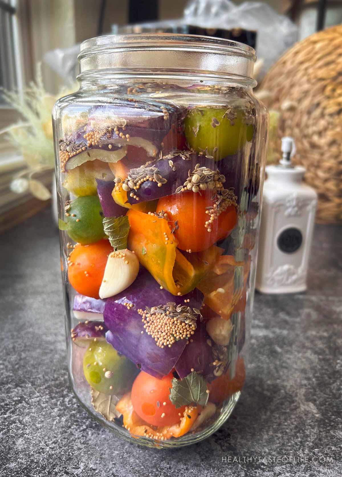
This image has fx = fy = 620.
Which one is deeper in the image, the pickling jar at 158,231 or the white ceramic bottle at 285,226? Farther: the white ceramic bottle
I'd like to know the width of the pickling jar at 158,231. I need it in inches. I'd put it at 4.2 in.
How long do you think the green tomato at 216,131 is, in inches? 1.4 in end to end.
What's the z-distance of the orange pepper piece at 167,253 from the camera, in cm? 33.0 cm.
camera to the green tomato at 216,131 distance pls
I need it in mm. Estimated at 328 mm.
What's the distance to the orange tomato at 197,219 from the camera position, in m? Maybe 0.331 m.
